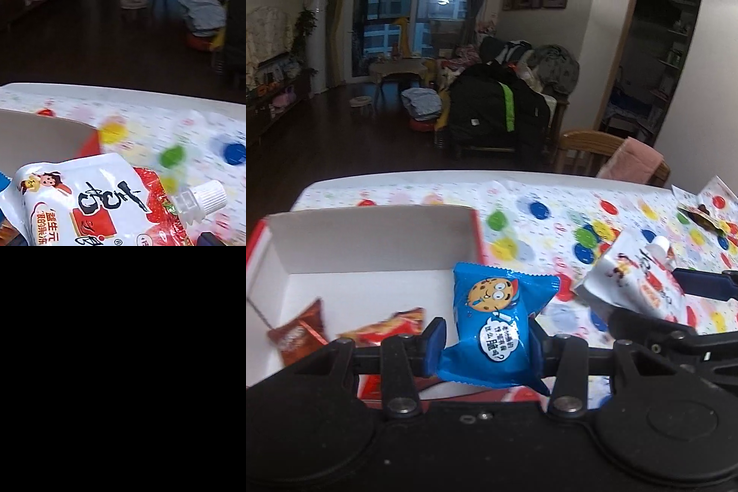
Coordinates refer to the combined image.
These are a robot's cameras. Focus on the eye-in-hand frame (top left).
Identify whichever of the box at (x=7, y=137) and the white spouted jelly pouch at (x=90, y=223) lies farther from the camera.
the box

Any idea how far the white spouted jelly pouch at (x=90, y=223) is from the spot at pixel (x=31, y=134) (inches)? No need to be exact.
around 11 inches

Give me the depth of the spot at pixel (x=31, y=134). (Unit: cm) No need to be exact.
around 40 centimeters

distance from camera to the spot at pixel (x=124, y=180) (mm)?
around 150 millimeters

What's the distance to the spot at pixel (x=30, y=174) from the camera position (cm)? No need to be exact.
around 14 centimeters

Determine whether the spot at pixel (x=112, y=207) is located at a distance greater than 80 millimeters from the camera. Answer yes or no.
yes

